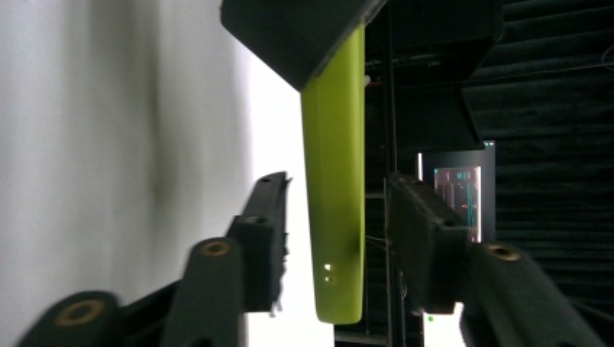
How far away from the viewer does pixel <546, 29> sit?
around 2186 mm
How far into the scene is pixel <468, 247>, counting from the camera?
around 74 mm
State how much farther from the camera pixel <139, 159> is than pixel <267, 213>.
around 47 mm
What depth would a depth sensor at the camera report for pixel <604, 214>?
around 2356 mm
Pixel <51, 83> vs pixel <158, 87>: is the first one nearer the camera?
yes
